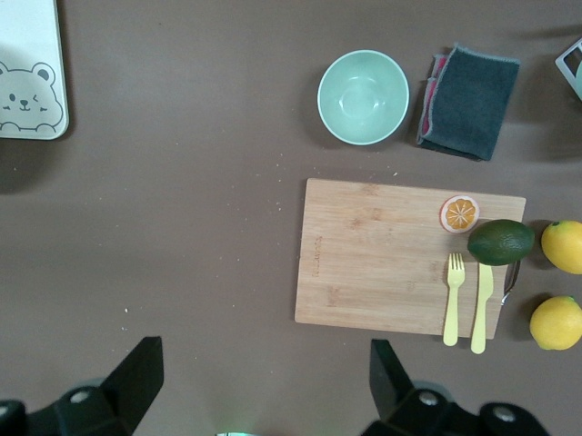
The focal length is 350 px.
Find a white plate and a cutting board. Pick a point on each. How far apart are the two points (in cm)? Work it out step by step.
White plate: pixel (33, 94), depth: about 52.7 cm
Cutting board: pixel (376, 247), depth: about 54.2 cm
Difference across the image: about 57.1 cm
Depth difference = 54.2 - 52.7 = 1.5 cm
Total distance = sqrt(difference across the image^2 + depth difference^2) = sqrt(57.1^2 + 1.5^2) = 57.1 cm
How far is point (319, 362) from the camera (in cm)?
60.7
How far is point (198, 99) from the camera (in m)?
0.520
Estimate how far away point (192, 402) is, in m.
0.639
